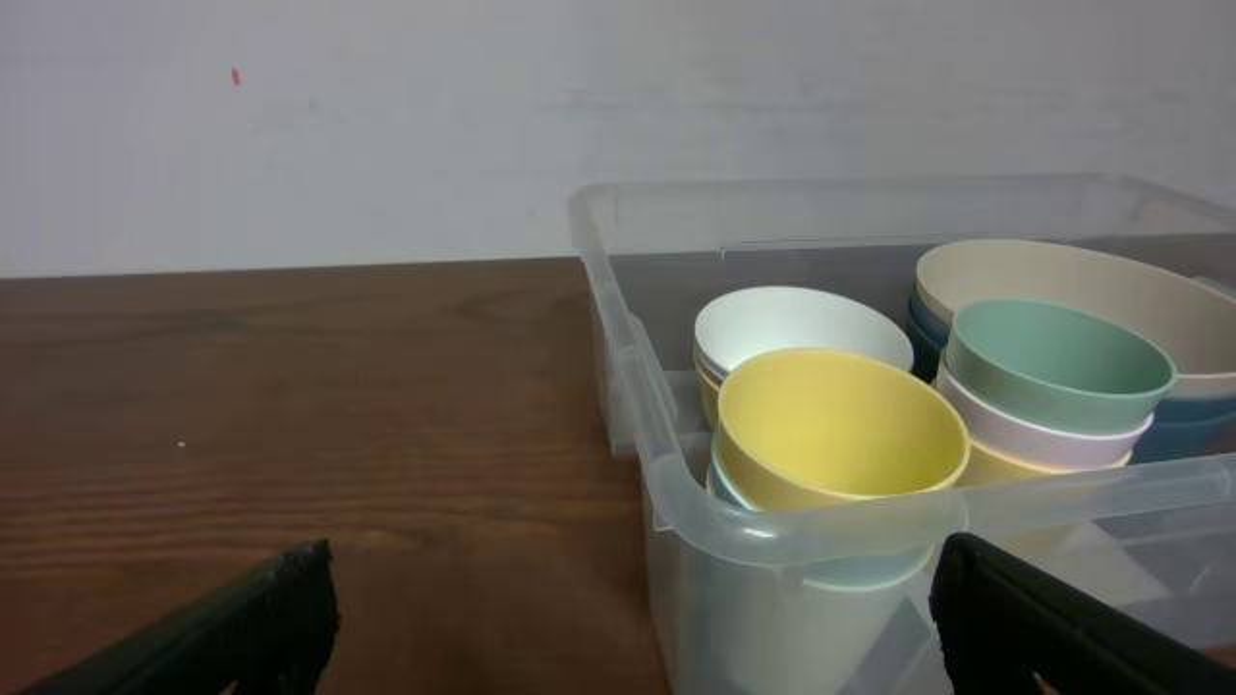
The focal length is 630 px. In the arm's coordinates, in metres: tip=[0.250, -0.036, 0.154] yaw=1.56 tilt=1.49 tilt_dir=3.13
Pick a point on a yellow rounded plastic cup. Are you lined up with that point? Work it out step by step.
Yellow rounded plastic cup: pixel (839, 433)
Spot straight below the gripper: below the image
Error right in the image ≈ 0.082 m
Error up in the image ≈ 0.114 m
Image right, in the arm's axes = (cos(yaw), sin(yaw)) = (cos(1.56), sin(1.56)) = (0.011, 1.000)
Image up, in the arm's axes = (-sin(yaw), cos(yaw)) = (-1.000, 0.011)
Move = error right × image right + error up × image up = 0.082 × (0.011, 1.000) + 0.114 × (-1.000, 0.011) = (-0.113, 0.083) m
Goal = tip + move = (0.250, -0.036) + (-0.113, 0.083) = (0.137, 0.047) m
Length of the move = √((-0.113)² + 0.083²) = 0.140 m
Lined up (within 0.02 m)? 0.140 ≥ 0.02, so no
